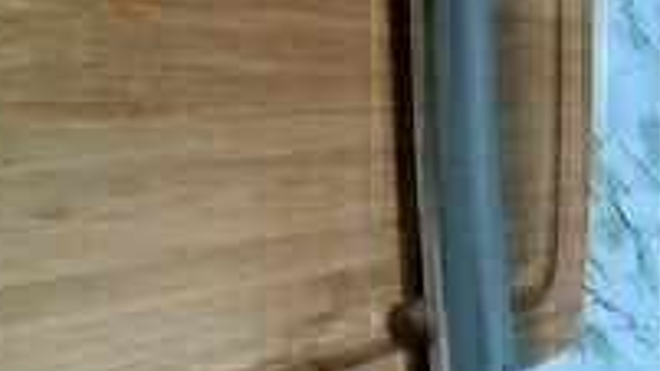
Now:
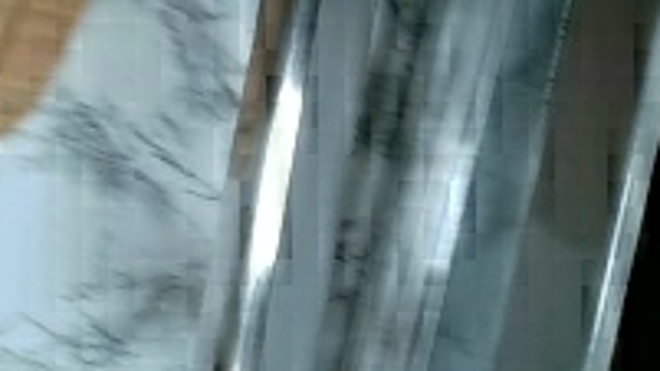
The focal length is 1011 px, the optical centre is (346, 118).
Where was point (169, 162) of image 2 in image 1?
[599, 305]
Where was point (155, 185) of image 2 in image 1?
[596, 333]
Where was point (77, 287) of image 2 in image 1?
out of view
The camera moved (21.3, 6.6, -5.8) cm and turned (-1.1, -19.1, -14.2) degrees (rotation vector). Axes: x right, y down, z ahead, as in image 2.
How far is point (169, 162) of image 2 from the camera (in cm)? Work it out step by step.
In image 1: (599, 305)
Lens distortion: small
Without the rotation = (599, 305) rotated by (1.1, 19.1, 14.2) degrees = (936, 421)
Disparity in x = 936 - 169 = 767 px
Pixels from centre = 936 - 346 = 590 px
Depth = (focal length · move right - pixels from centre · move ahead) / disparity = (1011 · 21.3 - 590 · (-5.8)) / 767 = (21534.3 - (-3422)) / 767 = 24956.3 / 767 = 32.5 cm
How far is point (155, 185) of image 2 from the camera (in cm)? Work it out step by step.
In image 1: (596, 333)
Lens distortion: small
Without the rotation = (596, 333) rotated by (1.1, 19.1, 14.2) degrees = (924, 450)
Disparity in x = 924 - 155 = 769 px
Pixels from centre = 924 - 346 = 578 px
Depth = (focal length · move right - pixels from centre · move ahead) / disparity = (1011 · 21.3 - 578 · (-5.8)) / 769 = (21534.3 - (-3352.4)) / 769 = 24886.7 / 769 = 32.4 cm
